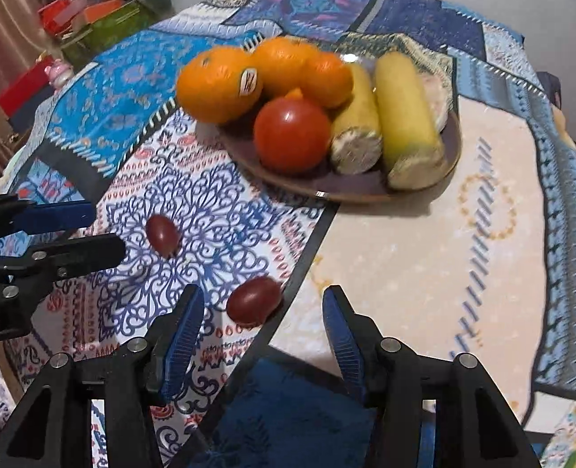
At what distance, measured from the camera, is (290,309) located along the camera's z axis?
0.133 metres

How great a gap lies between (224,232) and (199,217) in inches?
0.85

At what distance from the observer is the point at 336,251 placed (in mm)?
148

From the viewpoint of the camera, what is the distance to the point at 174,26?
33.1 centimetres

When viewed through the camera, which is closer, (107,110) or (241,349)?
(241,349)

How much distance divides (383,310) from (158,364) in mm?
108

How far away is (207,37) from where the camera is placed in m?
0.311

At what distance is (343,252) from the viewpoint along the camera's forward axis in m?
0.148

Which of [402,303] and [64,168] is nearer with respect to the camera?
[402,303]

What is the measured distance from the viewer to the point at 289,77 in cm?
17.9

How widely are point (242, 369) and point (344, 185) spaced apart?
0.371 ft

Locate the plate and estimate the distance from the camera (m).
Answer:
[454, 144], 0.167 m

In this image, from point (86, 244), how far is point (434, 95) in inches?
9.73

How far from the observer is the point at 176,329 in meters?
0.082

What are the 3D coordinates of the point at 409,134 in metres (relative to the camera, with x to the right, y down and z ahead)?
(0.065, -0.051, 0.129)

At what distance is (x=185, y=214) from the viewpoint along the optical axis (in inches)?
6.64

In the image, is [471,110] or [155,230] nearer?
[155,230]

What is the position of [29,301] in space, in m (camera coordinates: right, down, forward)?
(-0.093, 0.027, 0.065)
